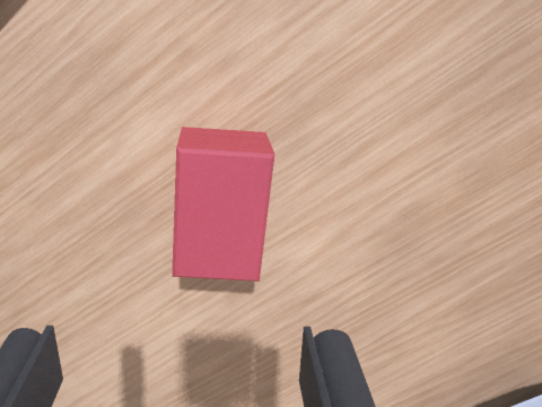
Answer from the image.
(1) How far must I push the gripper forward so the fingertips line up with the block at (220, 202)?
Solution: 7.6 centimeters
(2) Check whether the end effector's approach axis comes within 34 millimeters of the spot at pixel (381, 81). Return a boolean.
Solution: false
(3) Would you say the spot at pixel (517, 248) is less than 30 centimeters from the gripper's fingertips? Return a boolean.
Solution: true
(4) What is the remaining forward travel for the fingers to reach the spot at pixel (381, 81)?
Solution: 11.1 centimeters
